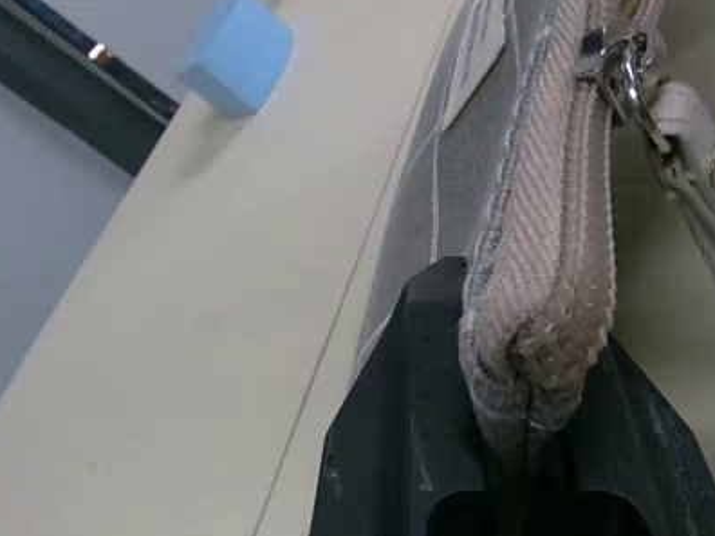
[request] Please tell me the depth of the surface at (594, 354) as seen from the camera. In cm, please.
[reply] Approx. 6.2 cm
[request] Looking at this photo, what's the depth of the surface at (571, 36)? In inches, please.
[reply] Approx. 3.3 in
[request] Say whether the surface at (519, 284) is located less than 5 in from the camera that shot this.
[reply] Yes
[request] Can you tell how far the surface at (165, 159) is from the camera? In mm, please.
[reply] Approx. 592 mm
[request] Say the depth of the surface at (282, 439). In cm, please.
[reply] Approx. 23.6 cm
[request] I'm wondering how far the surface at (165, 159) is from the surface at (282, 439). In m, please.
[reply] Approx. 0.406 m
